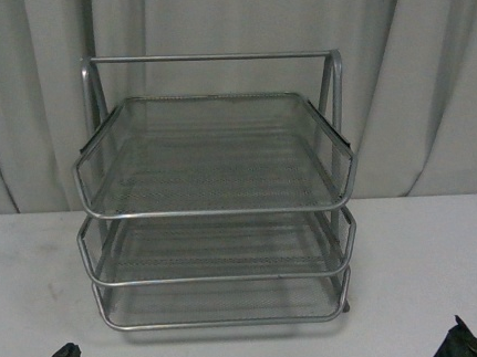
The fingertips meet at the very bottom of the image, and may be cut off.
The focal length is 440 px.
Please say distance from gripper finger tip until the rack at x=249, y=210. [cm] Approximately 29.8 centimeters.
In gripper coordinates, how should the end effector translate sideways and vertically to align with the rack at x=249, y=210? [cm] 2.8 centimeters right, 9.9 centimeters down.
